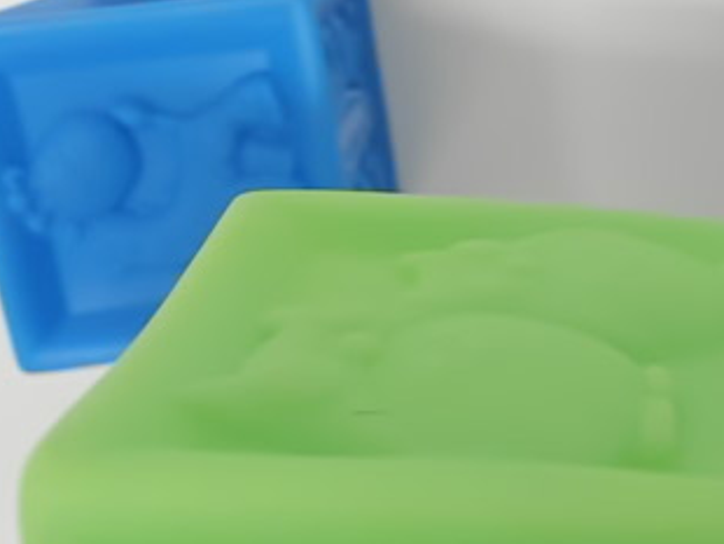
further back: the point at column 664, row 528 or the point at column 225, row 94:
point at column 225, row 94
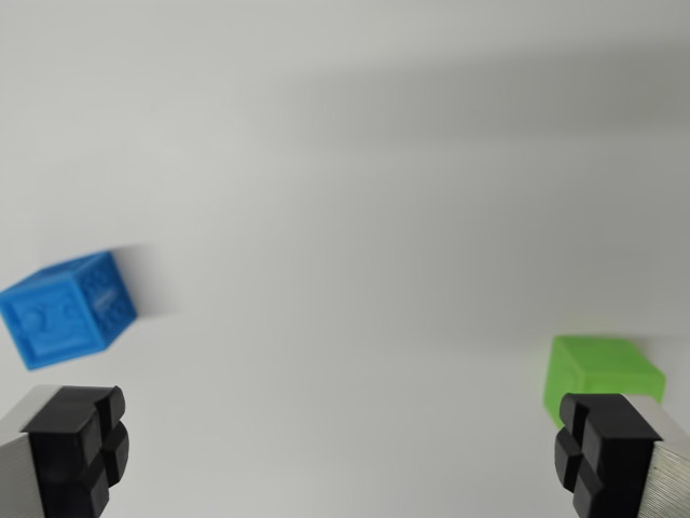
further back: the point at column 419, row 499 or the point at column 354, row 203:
point at column 419, row 499
